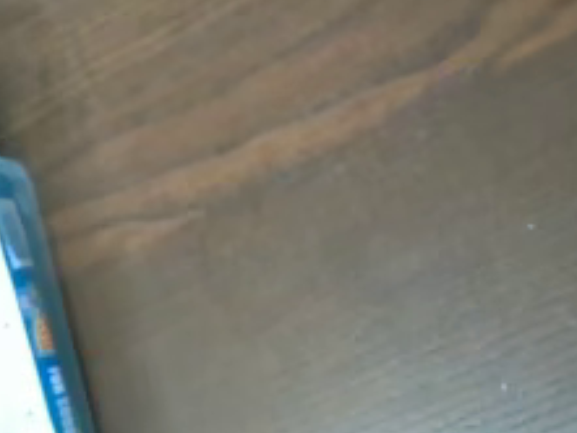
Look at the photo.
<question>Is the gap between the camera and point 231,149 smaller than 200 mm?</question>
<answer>No.</answer>
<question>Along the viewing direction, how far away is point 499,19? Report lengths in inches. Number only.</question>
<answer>13.4</answer>
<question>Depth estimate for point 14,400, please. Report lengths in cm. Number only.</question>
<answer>36.8</answer>
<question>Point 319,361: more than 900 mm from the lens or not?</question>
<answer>No.</answer>
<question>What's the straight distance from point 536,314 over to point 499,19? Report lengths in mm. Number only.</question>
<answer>118</answer>
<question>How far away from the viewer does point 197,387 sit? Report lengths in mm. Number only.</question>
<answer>376</answer>
